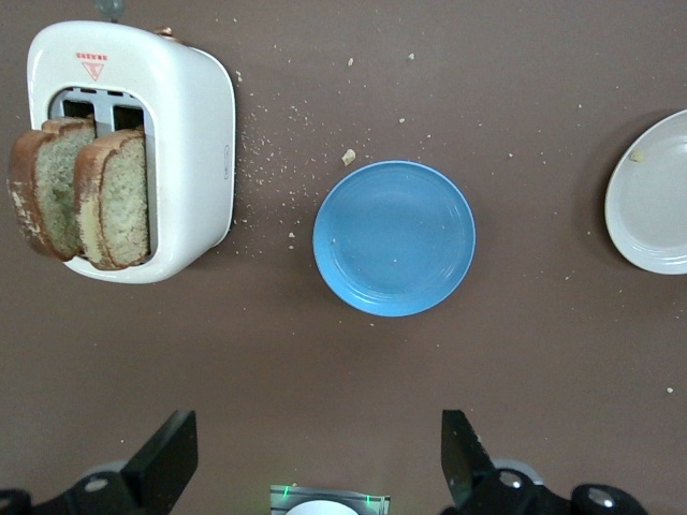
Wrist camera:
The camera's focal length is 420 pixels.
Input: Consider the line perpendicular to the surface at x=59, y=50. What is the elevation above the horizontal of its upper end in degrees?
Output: about 84°
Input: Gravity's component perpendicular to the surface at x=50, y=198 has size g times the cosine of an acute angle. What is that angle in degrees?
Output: about 90°
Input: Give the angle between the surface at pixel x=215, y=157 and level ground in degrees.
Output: about 89°
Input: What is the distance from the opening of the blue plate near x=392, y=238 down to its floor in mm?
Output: about 18 millimetres
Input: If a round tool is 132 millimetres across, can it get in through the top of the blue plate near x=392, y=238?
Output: yes
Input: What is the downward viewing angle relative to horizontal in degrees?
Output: about 72°
